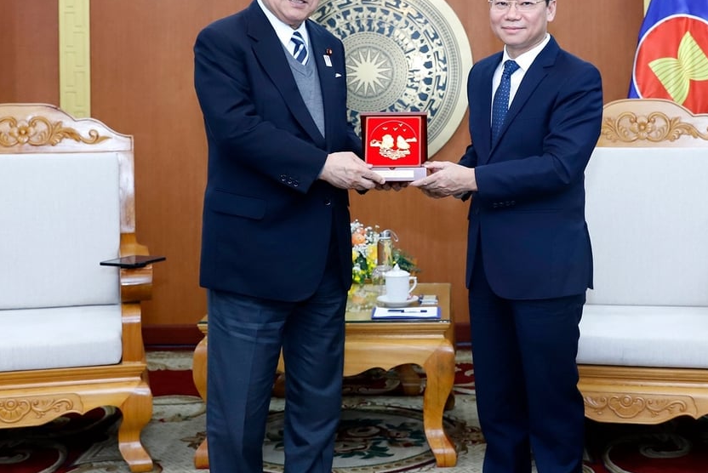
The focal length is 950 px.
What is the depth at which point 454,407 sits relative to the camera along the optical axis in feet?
12.0

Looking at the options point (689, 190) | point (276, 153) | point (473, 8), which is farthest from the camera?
point (473, 8)

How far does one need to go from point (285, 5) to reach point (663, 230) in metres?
1.74

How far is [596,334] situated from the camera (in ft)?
9.55

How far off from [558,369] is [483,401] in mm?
227

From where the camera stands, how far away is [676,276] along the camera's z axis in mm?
3279

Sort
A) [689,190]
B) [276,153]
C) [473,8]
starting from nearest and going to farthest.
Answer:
1. [276,153]
2. [689,190]
3. [473,8]

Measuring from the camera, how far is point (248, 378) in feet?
7.54

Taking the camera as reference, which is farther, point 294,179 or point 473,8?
point 473,8

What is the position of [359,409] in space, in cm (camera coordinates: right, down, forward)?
(2, 67, 368)

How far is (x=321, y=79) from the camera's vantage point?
91.5 inches

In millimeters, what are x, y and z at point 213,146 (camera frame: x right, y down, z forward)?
(-337, -215, 2292)

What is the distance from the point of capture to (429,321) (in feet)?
10.1

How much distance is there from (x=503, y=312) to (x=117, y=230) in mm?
1662

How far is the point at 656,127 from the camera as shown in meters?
3.39

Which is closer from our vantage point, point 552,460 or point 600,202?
point 552,460

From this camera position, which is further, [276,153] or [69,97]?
[69,97]

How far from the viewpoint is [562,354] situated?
2.22 meters

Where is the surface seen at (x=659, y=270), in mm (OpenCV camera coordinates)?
(1063, 117, 3295)

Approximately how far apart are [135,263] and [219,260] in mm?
919

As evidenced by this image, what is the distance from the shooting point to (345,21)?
185 inches

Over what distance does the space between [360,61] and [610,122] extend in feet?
5.51

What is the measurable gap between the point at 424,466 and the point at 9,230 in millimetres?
1648
